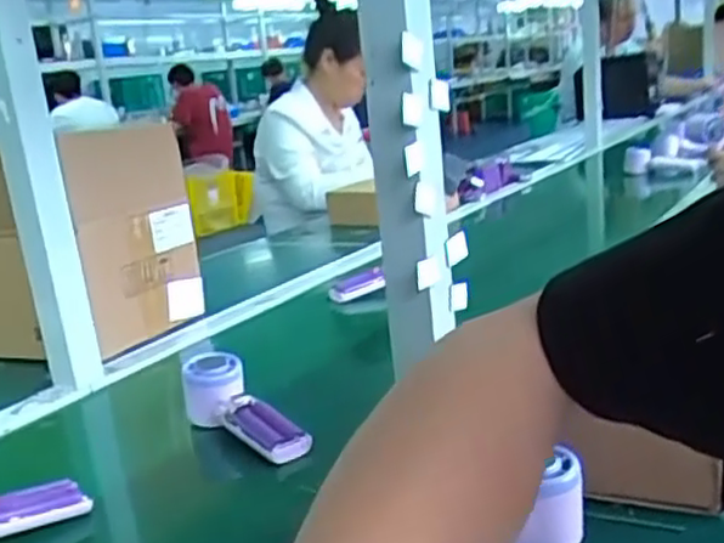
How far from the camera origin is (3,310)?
1.098 m

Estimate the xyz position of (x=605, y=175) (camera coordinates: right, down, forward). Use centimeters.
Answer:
(71.1, -28.0, 241.3)

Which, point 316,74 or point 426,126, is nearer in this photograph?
point 426,126

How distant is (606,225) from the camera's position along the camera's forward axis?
2.367m

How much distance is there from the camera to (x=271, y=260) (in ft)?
5.351

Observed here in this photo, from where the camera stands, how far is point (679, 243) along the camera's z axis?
0.317 m

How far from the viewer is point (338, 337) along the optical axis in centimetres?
111.3

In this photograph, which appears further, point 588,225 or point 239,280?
point 588,225

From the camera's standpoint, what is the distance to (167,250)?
1.085 metres

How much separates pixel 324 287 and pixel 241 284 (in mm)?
429

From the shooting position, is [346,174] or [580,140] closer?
[346,174]

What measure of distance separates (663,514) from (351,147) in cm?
177.2

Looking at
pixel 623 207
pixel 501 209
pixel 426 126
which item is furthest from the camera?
pixel 623 207

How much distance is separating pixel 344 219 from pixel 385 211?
1207 mm

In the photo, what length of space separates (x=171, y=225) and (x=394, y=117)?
0.557 metres

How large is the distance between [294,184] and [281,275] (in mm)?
502

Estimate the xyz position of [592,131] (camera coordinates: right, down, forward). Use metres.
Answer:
(0.720, -0.436, 2.591)

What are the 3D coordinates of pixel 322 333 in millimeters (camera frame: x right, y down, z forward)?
(-54, 84, 1123)

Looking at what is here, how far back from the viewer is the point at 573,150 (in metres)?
2.489

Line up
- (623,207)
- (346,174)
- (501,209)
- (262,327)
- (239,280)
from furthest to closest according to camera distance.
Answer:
1. (623,207)
2. (346,174)
3. (501,209)
4. (239,280)
5. (262,327)

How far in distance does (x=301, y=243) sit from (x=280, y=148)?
537 millimetres

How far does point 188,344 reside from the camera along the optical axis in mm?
1051

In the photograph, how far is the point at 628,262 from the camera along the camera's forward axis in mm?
333
